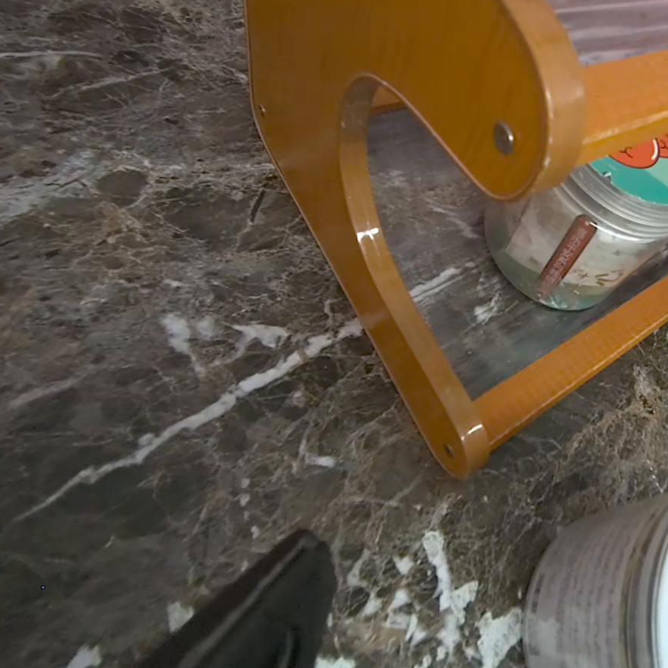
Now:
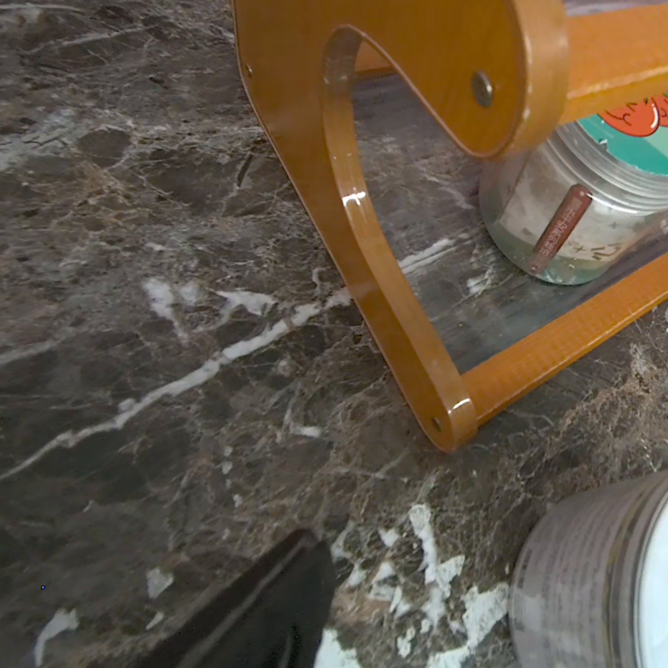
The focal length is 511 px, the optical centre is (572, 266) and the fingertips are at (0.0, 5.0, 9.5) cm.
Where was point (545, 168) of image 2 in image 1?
[552, 200]
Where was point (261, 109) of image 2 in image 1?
[272, 147]
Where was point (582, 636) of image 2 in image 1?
[599, 658]
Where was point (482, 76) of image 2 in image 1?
[504, 126]
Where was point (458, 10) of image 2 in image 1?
[482, 66]
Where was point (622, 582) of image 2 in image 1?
[638, 602]
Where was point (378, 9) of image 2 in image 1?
[401, 62]
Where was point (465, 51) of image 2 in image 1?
[487, 103]
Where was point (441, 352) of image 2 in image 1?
[453, 379]
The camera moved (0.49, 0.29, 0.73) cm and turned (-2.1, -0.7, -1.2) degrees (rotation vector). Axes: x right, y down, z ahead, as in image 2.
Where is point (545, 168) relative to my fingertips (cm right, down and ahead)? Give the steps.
In image 1: (552, 200)
Lens distortion: small, but non-square pixels can throw off triangulation
Estimated depth ≈ 20.1 cm
Right of the camera ≈ -1.1 cm
Down from the camera ≈ -3.6 cm
From the fingertips = (right, down, depth) - fingertips = (-1.1, -3.6, 20.1) - (0.0, 5.0, 9.5) = (-1.1, -8.6, 10.6) cm
Would closing now pinch that exact spot? no
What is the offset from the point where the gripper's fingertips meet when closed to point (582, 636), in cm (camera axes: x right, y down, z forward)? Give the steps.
In image 1: (599, 658)
Lens distortion: small
Without the rotation = (599, 658) rotated by (2.1, 0.7, 1.2) degrees = (597, 630)
Disparity in x = 597 - 582 = 15 px
Pixels from centre = 597 - 572 = 25 px
Depth = (focal length · move right - pixels from centre · move ahead) / disparity = (511 · 0.49 - 25 · 0.73) / 15 = (250.39 - 18.25) / 15 = 232.14 / 15 = 15.5 cm
Right of the camera ≈ 0.3 cm
Down from the camera ≈ 10.5 cm
From the fingertips = (right, down, depth) - fingertips = (0.3, 10.5, 15.5) - (0.0, 5.0, 9.5) = (0.3, 5.5, 6.0) cm
Would closing now pinch that exact spot? no
